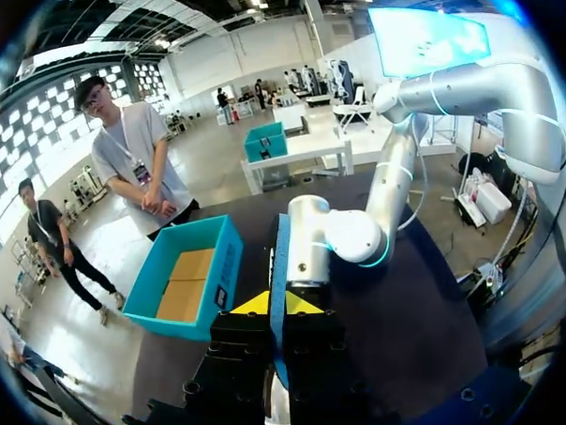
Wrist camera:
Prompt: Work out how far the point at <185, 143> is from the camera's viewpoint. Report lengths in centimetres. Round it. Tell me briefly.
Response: Roughly 640 centimetres from the viewpoint.

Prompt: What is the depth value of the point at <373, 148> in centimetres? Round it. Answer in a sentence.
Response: It's 245 centimetres away.

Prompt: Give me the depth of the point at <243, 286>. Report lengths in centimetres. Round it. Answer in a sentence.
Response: The depth is 56 centimetres.

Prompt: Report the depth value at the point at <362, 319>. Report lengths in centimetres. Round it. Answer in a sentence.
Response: I'd say 40 centimetres.

